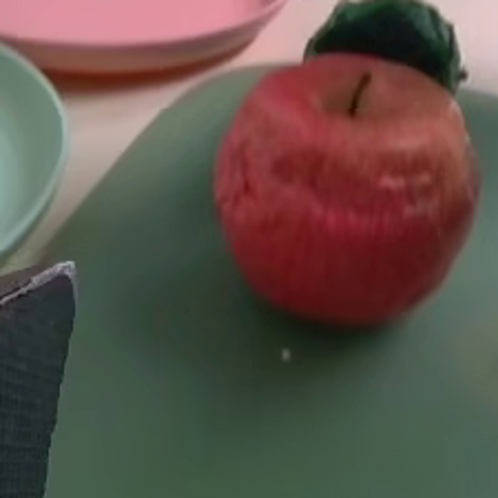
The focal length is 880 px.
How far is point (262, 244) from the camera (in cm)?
23.0
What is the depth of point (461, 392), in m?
0.246
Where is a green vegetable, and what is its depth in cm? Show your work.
Pixel: (388, 29)
Opposite edges: (328, 18), (459, 50)
Size in the image = sqrt((459 - 328)^2 + (50 - 18)^2) = 135 px
True size ≈ 4.8 cm
Distance = focal length * true size / size in the image = 880 * 4.8 / 135 = 31.3 cm
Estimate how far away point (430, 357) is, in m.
0.256
